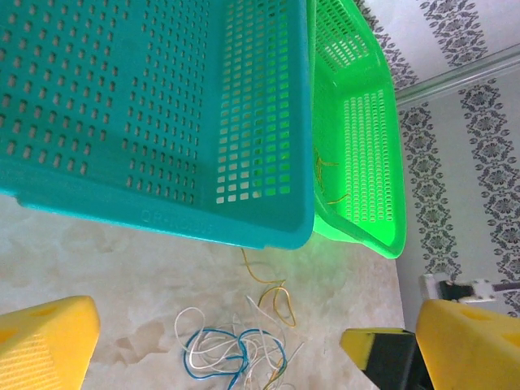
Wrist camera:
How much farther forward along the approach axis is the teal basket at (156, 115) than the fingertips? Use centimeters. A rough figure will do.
22 centimeters
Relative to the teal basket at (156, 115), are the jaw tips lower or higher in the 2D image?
lower
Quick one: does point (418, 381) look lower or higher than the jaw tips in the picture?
lower
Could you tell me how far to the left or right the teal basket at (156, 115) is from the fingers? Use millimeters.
91 millimeters left
